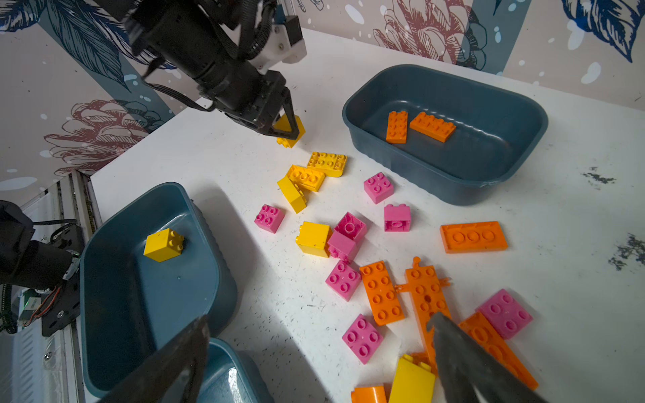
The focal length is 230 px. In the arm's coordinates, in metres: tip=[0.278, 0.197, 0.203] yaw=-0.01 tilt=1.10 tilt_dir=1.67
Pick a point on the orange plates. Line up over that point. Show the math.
Orange plates: pixel (382, 293)
Spot straight below the gripper: (356, 353)
Error right in the picture ≈ 0.034 m
Error up in the picture ≈ 0.055 m
Picture right, in the arm's axes = (cos(yaw), sin(yaw)) = (cos(-0.01), sin(-0.01)) = (1.000, -0.010)
Picture up, in the arm's axes = (-sin(yaw), cos(yaw)) = (0.010, 1.000)
Move = error right × picture right + error up × picture up = 0.034 × (1.000, -0.010) + 0.055 × (0.010, 1.000) = (0.035, 0.055) m
New position = tip + move = (0.278, 0.197) + (0.035, 0.055) = (0.313, 0.252) m
Length of the move = √(0.035² + 0.055²) = 0.065 m
Lined up to begin with (within 0.02 m)? 0.065 ≥ 0.02, so no
